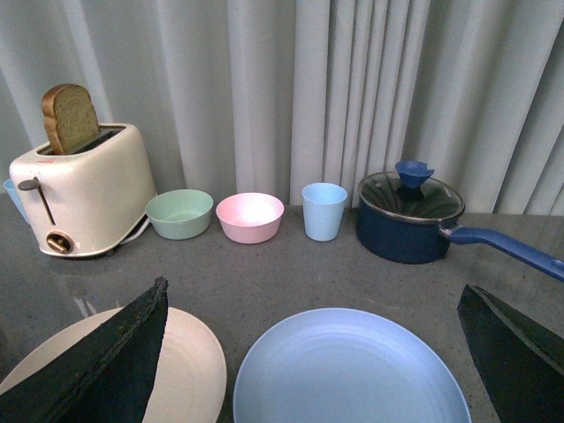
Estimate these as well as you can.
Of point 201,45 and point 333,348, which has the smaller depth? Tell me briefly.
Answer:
Point 333,348 is in front.
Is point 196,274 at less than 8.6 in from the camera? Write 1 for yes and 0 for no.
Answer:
0
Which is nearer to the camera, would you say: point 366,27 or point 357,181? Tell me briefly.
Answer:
Point 366,27 is in front.
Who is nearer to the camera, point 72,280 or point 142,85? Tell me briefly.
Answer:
Point 72,280 is closer to the camera.
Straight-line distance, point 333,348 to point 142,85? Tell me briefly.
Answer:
roughly 22.2 in
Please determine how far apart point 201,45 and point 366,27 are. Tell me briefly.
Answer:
My estimate is 10.6 in.
